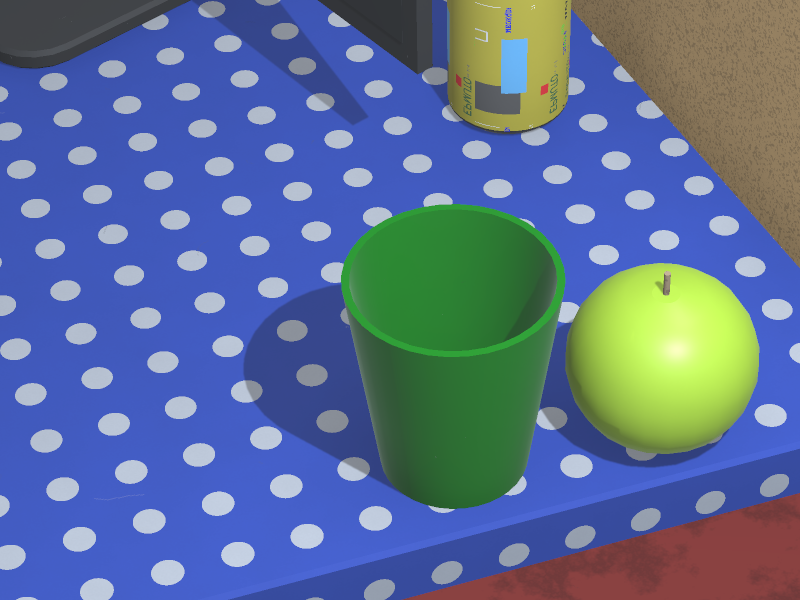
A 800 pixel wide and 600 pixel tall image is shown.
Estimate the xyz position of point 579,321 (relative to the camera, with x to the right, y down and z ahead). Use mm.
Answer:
(68, 8, 1048)

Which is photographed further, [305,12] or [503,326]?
[305,12]

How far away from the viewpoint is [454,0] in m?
1.172

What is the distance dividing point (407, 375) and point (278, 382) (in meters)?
0.120

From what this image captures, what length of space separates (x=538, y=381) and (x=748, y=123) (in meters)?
0.188

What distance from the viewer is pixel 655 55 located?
120.6 centimetres

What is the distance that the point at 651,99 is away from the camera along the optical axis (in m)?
1.224

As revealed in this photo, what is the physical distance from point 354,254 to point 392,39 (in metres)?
0.142

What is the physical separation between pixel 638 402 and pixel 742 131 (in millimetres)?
173

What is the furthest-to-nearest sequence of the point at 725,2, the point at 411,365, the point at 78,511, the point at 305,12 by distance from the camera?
1. the point at 305,12
2. the point at 725,2
3. the point at 78,511
4. the point at 411,365

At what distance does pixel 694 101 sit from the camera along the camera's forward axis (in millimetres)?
1185

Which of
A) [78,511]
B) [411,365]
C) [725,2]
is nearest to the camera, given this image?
[411,365]

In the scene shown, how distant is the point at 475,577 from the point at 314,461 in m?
0.076

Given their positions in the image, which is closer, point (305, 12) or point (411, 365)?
point (411, 365)

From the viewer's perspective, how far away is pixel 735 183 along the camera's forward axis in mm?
1173

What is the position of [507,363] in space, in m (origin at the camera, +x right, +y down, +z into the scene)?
(0.038, 0.023, 0.988)

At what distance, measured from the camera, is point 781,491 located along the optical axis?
108.6 cm

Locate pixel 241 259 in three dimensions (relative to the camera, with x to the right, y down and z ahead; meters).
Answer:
(-0.066, -0.017, 1.153)

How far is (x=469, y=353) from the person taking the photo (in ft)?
3.210

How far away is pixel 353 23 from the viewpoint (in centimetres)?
114.6

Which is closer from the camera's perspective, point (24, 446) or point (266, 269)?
point (24, 446)

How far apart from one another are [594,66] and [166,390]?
269mm

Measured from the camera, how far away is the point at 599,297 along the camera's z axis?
1.045 metres
